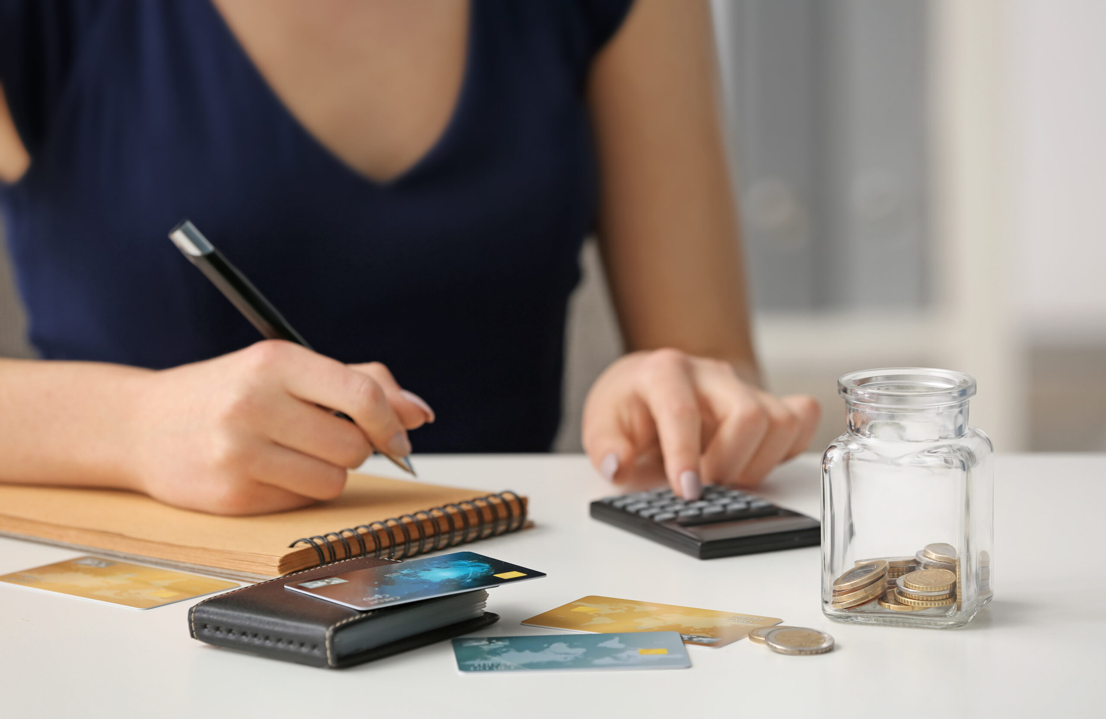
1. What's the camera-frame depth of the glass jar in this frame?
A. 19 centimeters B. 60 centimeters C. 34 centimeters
B. 60 centimeters
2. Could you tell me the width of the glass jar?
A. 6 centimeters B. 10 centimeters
A. 6 centimeters
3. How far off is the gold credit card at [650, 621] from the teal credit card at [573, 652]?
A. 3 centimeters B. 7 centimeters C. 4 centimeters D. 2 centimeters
C. 4 centimeters
